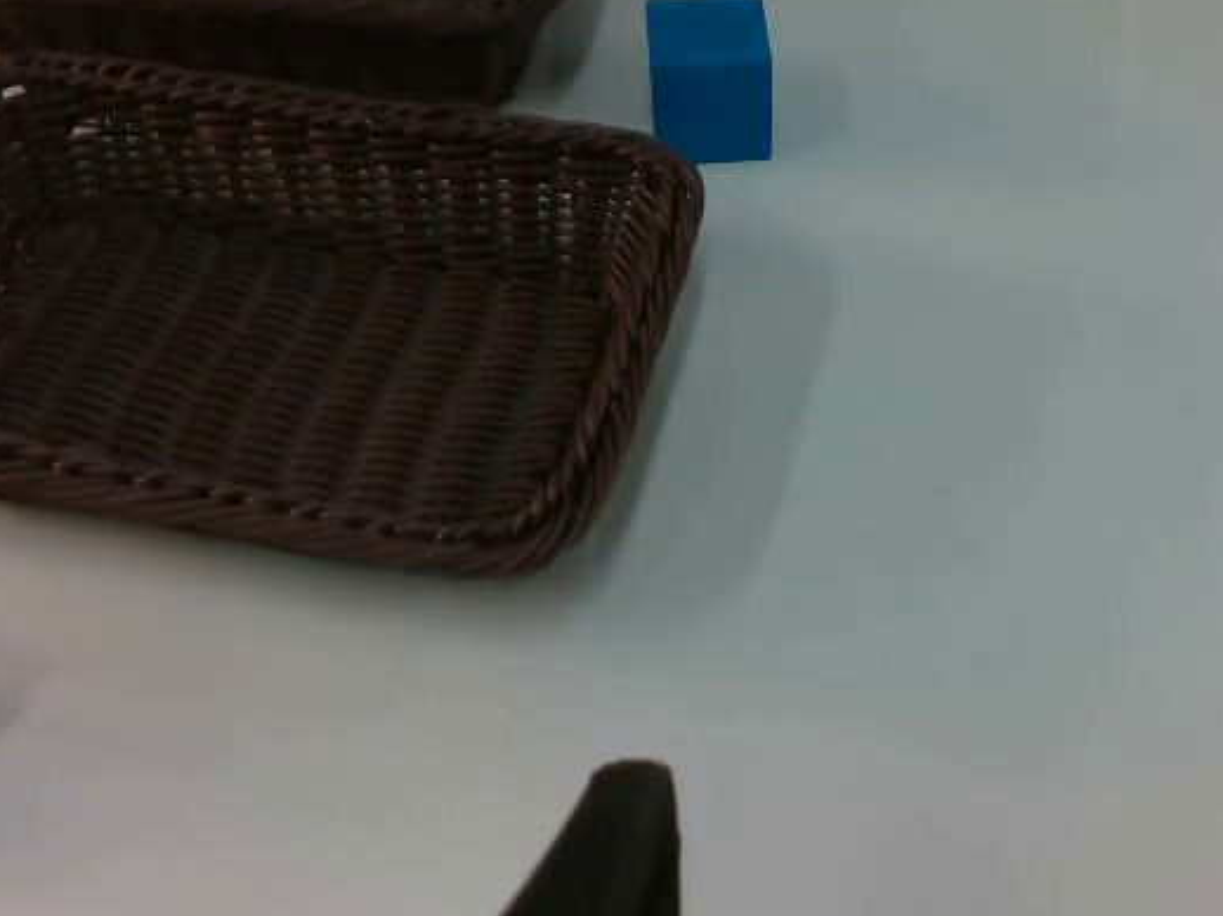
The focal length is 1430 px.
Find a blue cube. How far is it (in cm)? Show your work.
Position in the image: (709, 72)
Edges: (651, 81), (774, 75)
Size in pixels = sqrt((774 - 651)**2 + (81 - 75)**2) = 123 px
Real size ~ 4.9 cm
Distance from the camera = focal length * real size / size in pixels = 1430 * 4.9 / 123 = 57.0 cm
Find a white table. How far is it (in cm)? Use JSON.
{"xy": [1099, 452], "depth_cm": 50.2}
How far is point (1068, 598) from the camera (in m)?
0.462
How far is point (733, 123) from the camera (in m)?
0.593
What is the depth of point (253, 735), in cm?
43.2
